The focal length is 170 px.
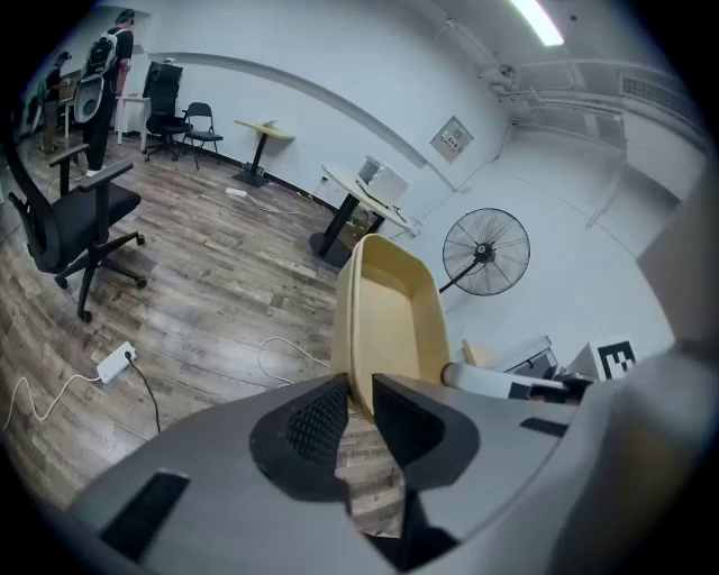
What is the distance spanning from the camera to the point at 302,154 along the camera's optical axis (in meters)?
1.925

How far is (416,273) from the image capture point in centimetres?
18.7

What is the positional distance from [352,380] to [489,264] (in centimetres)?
165.3

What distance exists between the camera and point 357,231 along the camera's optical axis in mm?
2453

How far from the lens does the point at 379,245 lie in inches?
6.54

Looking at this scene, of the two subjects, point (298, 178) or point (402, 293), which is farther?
point (298, 178)

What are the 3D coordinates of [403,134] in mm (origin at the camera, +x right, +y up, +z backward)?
(605, 2108, -1793)

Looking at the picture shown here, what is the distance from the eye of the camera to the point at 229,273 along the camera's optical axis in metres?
1.003

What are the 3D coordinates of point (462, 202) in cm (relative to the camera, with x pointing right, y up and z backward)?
(152.9, 128.4, -213.9)

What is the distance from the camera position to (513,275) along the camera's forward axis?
3.507 feet

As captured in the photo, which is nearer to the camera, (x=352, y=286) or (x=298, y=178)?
(x=352, y=286)

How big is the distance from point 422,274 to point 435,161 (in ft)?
9.317

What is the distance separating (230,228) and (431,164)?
8.856 feet

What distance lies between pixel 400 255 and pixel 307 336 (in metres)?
1.051

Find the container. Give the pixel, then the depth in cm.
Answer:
(391, 316), 16.9 cm

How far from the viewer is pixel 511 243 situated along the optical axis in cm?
112.1

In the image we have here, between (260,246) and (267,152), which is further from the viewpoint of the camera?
(267,152)

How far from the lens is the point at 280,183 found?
7.077ft
